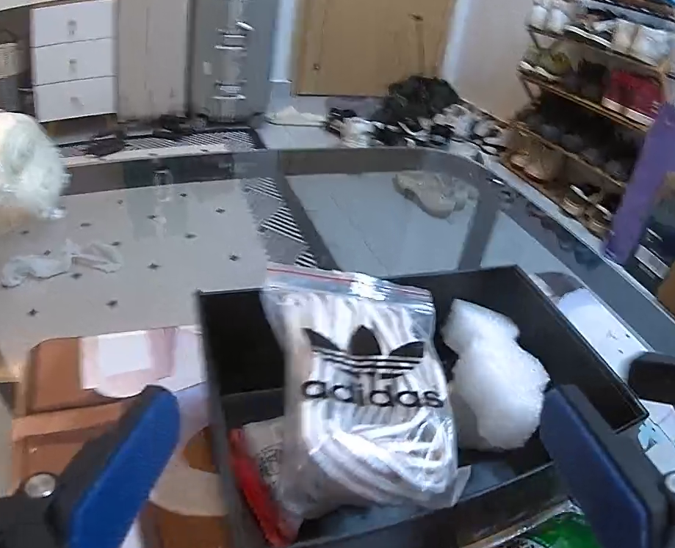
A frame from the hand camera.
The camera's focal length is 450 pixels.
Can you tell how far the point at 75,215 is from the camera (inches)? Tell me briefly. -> Roughly 14.7 inches from the viewpoint.
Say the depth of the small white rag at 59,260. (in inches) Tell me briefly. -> Looks like 12.5 inches.
